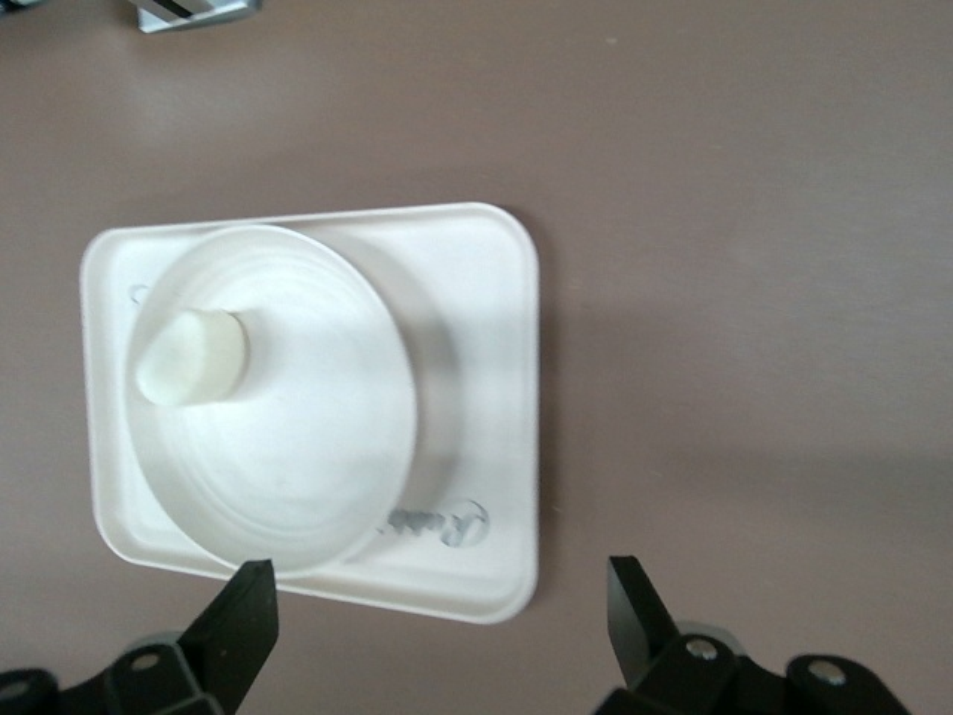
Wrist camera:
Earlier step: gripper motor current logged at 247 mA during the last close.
1. What's the depth to the tray located at [484, 373]? Report lengths in centimeters. Just the number.
30.6
2. If I want the fingers aimed exactly at the point located at [191, 358], how do I shift them without going forward? Report lengths in centimeters. Just the number. Count right and down as positive.
(-15.0, -4.2)
3. How far left/right must the TCP travel to sit in line with the tray located at [484, 373]? Report lengths in centimeters. Just the number. Count right as positive.
1.5
4. Is the plate located at [298, 434] on the left or right of the gripper as seen in the photo?
left
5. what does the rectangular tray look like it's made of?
It looks like white plastic or foam.
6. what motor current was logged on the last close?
247 mA
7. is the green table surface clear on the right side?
The table is brownish-grey, not green, and its right side is clear apart from the gripper finger at the bottom.
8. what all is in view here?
white tray, round white dish, small white cylinder, black gripper fingers
